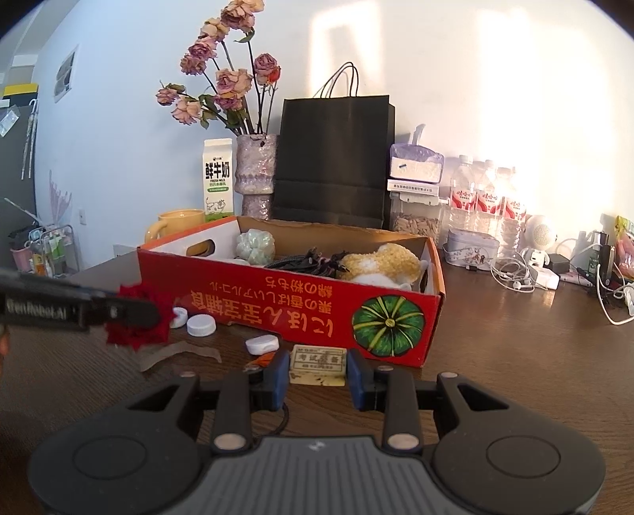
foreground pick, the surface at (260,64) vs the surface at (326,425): surface at (326,425)
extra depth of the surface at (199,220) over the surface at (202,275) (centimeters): 23.0
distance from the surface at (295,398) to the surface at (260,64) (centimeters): 62.0
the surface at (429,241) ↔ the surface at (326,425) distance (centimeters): 29.8
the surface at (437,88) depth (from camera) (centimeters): 53.0
